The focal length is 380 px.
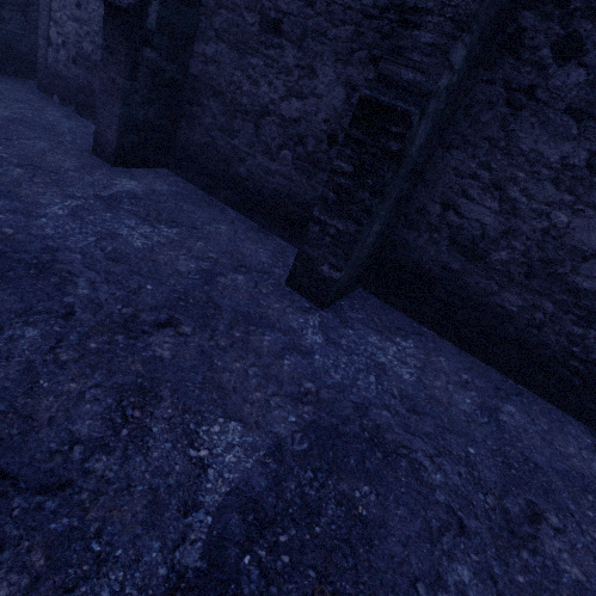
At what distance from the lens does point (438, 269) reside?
501 cm

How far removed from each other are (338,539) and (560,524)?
6.54ft

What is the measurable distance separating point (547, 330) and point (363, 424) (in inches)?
108

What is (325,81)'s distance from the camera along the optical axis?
16.7 ft

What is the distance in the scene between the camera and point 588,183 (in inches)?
160

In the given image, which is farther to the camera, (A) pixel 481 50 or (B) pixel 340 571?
(A) pixel 481 50

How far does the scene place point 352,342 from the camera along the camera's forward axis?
4284 mm

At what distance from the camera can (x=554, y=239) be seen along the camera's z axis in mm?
4332

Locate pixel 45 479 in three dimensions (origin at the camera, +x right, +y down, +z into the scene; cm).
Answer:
(-135, 96, 196)

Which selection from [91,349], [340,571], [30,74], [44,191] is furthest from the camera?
[30,74]

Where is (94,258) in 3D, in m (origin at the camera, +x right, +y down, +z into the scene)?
(-2.10, -0.41, 3.76)

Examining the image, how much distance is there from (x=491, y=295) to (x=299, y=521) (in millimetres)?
3626

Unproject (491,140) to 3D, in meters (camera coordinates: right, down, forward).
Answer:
(2.12, -1.75, 4.37)

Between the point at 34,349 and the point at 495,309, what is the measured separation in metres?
4.78

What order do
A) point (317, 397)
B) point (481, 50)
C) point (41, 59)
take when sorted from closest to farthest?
1. point (317, 397)
2. point (481, 50)
3. point (41, 59)

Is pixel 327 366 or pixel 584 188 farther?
pixel 584 188

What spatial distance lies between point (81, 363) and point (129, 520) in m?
1.18

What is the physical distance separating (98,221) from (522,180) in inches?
191

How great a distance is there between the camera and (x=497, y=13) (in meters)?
3.76

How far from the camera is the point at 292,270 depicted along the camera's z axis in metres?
4.71

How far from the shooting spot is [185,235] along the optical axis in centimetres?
494

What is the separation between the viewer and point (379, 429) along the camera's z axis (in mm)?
3284

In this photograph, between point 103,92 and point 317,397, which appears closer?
point 317,397
